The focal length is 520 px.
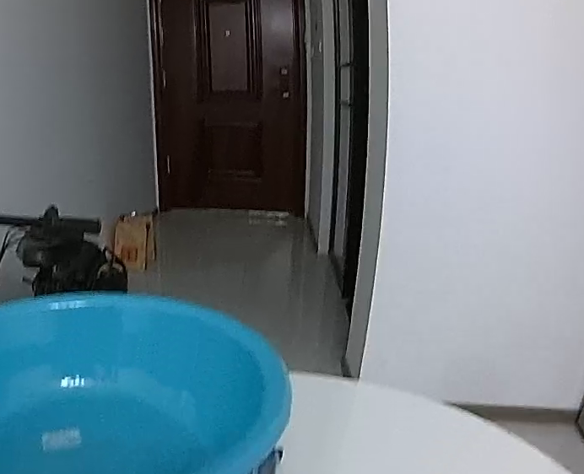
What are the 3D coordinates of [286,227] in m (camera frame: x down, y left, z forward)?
(-0.075, 0.041, 4.043)

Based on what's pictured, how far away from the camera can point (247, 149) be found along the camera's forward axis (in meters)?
4.21

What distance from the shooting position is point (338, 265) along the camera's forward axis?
3.05m

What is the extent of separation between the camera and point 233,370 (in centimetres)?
44.5

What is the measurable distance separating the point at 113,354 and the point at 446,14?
139.0cm

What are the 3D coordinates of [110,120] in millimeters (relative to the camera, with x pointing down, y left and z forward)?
(-734, 1032, 2947)

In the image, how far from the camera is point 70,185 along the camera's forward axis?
2300 millimetres

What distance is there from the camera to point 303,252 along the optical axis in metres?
3.48

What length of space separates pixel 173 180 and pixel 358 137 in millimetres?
2114

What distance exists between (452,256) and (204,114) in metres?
2.94

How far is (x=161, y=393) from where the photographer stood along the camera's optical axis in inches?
19.18

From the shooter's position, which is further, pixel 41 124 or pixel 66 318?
pixel 41 124

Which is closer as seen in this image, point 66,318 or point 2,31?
point 66,318

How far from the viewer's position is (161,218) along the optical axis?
4.12 metres

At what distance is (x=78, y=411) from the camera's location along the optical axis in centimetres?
46.1

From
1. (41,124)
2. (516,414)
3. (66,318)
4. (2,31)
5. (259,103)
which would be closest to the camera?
(66,318)

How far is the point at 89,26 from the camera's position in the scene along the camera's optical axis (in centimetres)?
250.3

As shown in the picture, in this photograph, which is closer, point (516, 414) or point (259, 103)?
point (516, 414)

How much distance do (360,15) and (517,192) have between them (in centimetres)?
126.3

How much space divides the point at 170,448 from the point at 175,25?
4.02 m

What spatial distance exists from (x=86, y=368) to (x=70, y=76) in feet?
7.12

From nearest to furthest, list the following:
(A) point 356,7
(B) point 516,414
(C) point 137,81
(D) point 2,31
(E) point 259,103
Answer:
(D) point 2,31, (B) point 516,414, (A) point 356,7, (C) point 137,81, (E) point 259,103

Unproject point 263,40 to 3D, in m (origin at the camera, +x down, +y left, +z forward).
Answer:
(-1.564, 0.136, 3.948)
